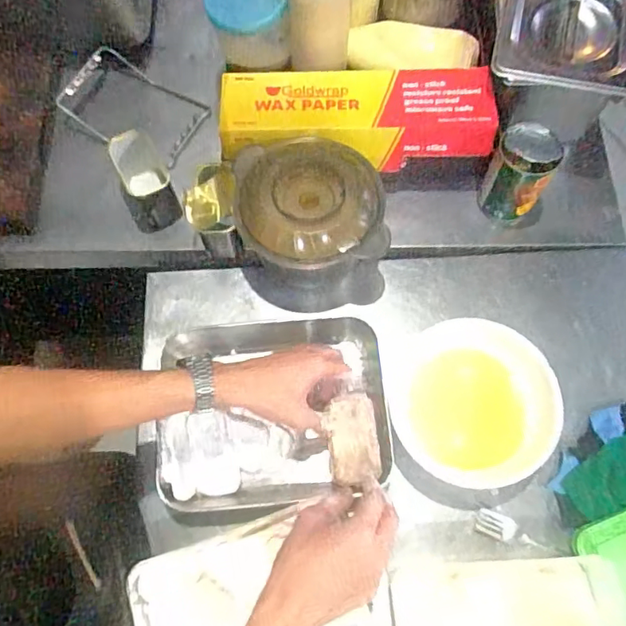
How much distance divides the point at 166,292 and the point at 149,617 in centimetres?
37.9

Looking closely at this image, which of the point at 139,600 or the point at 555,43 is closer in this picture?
the point at 139,600

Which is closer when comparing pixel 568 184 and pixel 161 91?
pixel 568 184

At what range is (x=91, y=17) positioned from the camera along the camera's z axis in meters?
0.78

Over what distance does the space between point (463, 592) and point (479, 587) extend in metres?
0.02

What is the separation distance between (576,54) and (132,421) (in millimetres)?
641

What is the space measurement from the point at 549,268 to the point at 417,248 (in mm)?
172

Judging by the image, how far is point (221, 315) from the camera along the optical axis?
0.70m

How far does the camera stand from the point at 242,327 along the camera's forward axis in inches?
25.50

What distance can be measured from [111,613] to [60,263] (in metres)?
0.50

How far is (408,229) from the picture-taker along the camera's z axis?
2.421 ft

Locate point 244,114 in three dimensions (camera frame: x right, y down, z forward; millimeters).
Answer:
(-86, -248, 680)

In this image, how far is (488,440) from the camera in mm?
592

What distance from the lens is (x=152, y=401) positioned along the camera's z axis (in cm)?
47.3

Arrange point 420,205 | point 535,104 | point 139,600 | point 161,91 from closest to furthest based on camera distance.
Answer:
1. point 139,600
2. point 535,104
3. point 420,205
4. point 161,91

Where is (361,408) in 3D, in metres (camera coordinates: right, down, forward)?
(0.055, 0.107, 0.610)

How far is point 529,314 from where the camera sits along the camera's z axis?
701 millimetres

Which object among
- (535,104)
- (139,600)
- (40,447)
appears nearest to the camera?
(40,447)

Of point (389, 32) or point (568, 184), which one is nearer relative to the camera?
point (568, 184)

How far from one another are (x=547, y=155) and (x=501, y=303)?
0.622ft

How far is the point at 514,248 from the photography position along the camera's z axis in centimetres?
73.1

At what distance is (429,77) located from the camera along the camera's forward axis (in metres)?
0.70

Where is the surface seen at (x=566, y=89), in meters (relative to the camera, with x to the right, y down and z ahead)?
(0.299, -0.264, 0.642)
